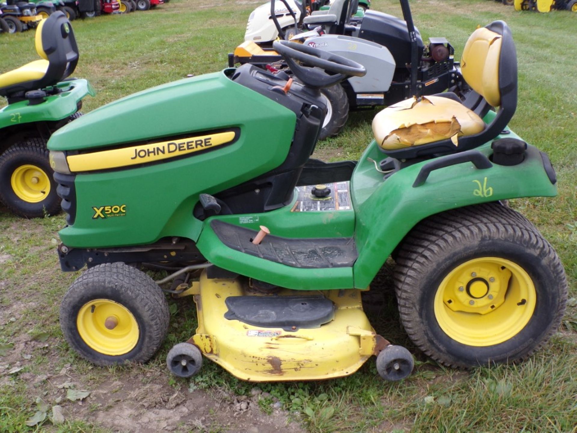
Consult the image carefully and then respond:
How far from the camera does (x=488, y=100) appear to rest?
2455 mm

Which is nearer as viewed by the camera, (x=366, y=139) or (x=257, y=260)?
(x=257, y=260)

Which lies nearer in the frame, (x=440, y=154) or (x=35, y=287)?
(x=440, y=154)

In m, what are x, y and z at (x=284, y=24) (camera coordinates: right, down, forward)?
(-0.06, -2.95, 8.71)

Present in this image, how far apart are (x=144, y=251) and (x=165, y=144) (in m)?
0.59

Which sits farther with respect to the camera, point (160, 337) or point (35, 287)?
point (35, 287)

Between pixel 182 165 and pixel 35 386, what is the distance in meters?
1.22

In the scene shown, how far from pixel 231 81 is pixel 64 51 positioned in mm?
2383

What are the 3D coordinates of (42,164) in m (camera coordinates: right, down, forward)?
(-1.88, -0.39, 4.32)

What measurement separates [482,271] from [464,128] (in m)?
0.64

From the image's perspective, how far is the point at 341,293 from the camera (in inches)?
107

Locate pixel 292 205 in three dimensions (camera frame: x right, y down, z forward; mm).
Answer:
(22, -54, 2789)

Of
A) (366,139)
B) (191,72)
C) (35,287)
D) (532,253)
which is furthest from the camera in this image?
(191,72)

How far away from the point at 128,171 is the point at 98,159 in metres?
0.14

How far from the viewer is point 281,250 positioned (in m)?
2.64

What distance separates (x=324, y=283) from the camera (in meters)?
2.48

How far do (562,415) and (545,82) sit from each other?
634cm

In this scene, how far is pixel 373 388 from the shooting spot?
2484 mm

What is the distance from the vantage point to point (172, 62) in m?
9.87

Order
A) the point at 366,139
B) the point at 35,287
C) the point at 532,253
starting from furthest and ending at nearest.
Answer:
the point at 366,139
the point at 35,287
the point at 532,253

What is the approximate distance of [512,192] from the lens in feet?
7.45

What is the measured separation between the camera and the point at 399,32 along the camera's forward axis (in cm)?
594

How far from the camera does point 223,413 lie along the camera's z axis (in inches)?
94.6
